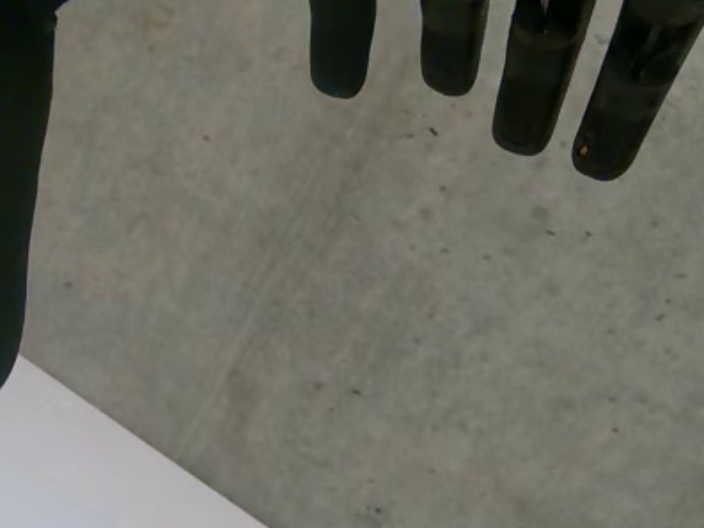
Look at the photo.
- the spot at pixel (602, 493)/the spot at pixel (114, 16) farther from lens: the spot at pixel (114, 16)
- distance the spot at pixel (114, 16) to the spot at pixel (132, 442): 47 centimetres
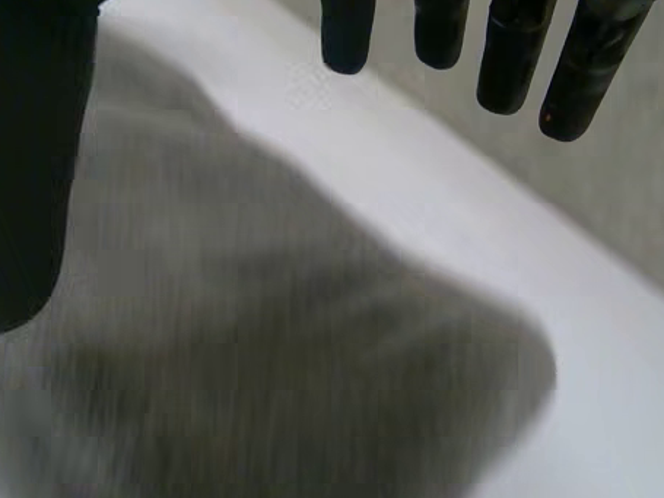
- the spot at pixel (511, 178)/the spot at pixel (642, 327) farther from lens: the spot at pixel (511, 178)
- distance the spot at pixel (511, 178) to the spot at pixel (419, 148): 14 centimetres
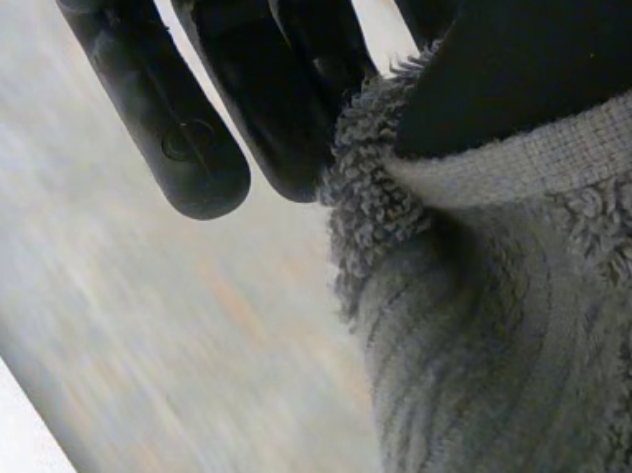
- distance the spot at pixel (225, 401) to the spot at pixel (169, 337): 9 centimetres
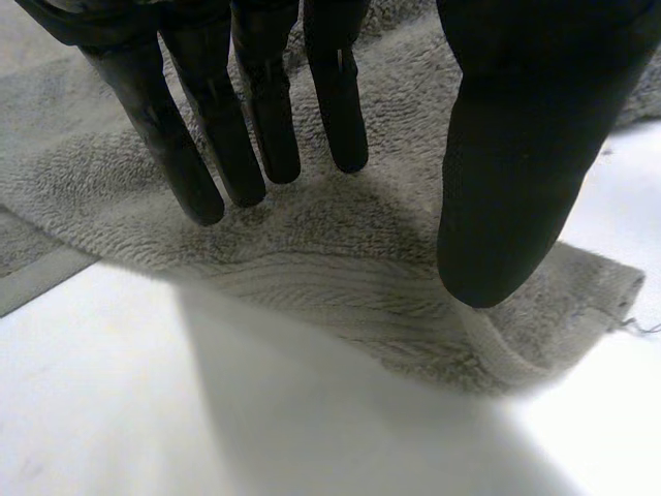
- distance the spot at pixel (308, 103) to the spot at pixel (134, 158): 9 centimetres
